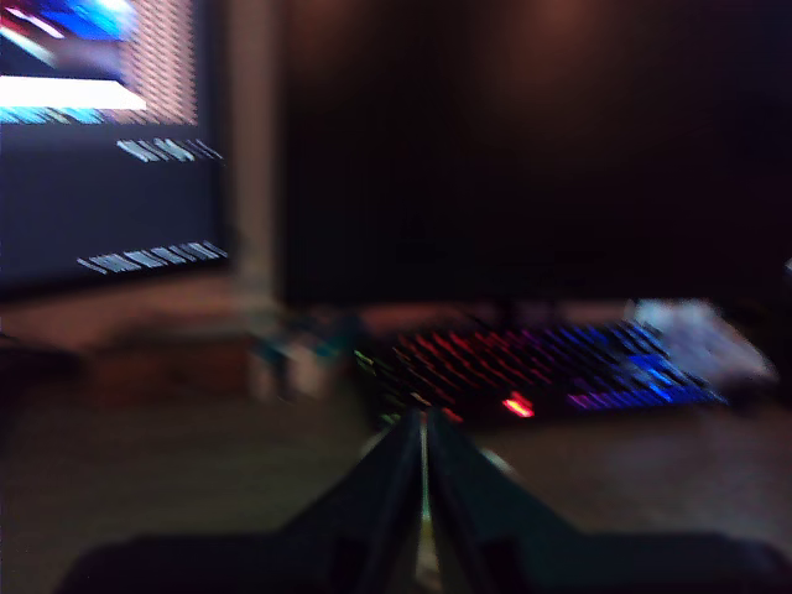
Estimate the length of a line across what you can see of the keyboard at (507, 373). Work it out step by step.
True size ≈ 33.7 cm
Edge pixels: (361, 378), (678, 368)
Size in the image = sqrt((678 - 361)^2 + (378 - 368)^2) = 317 px
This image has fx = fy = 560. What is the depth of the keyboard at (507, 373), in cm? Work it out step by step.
Distance = focal length * true size / size in the image = 560 * 33.7 / 317 = 59.5 cm
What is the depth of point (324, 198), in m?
0.48
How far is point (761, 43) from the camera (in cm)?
50.4
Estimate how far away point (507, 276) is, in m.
0.55
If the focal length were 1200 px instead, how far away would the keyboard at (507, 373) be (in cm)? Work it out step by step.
Distance = focal length * true size / size in the image = 1200 * 33.7 / 317 = 127.6 cm
